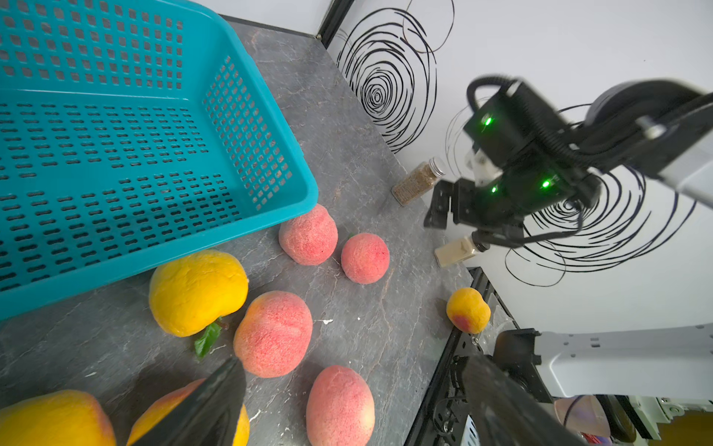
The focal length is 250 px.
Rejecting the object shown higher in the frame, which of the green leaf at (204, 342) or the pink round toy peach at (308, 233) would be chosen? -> the green leaf
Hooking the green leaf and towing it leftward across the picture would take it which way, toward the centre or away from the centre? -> away from the centre
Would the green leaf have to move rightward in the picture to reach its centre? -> yes
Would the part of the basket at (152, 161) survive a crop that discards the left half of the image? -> no
